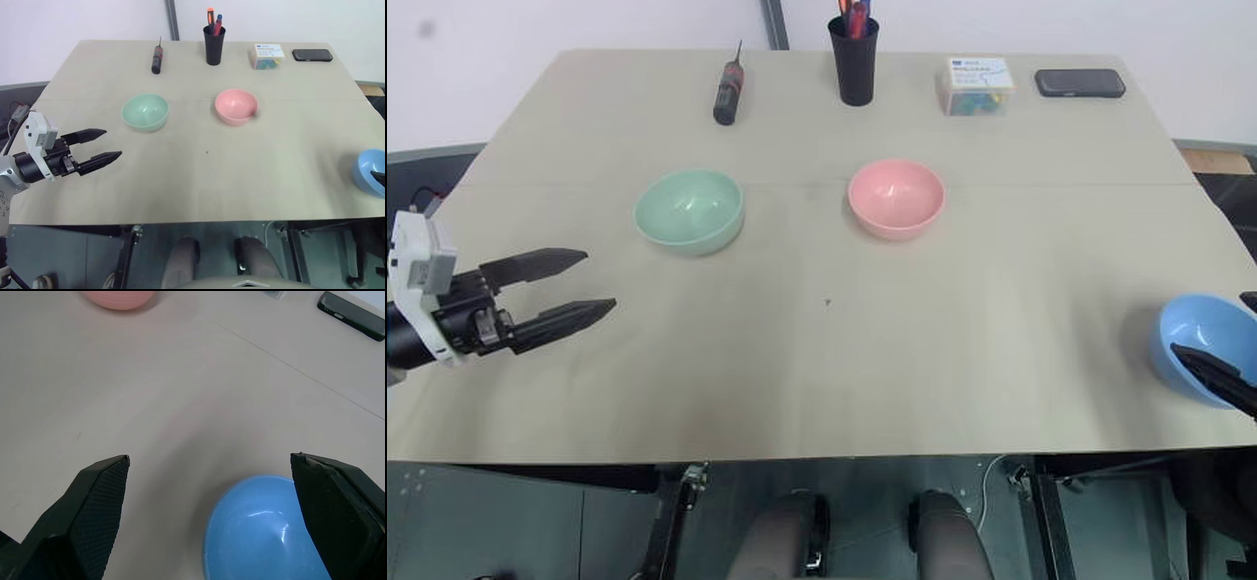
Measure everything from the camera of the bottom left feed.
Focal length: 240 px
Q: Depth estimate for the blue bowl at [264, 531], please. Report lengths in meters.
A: about 0.241 meters
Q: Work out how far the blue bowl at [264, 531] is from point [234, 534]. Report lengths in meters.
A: about 0.033 meters
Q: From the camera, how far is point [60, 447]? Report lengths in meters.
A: about 0.242 meters
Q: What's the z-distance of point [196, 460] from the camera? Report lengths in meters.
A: about 0.272 meters
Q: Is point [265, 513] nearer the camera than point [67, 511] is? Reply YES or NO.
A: NO
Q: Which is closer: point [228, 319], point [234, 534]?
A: point [234, 534]
